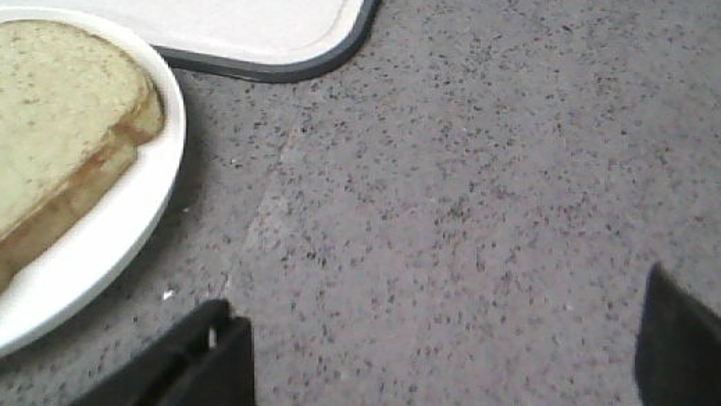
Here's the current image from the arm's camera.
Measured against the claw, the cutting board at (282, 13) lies left.
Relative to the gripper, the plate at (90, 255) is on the left.
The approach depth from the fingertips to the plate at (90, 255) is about six inches.
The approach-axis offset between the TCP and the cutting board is ten inches.
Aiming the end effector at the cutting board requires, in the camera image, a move up.
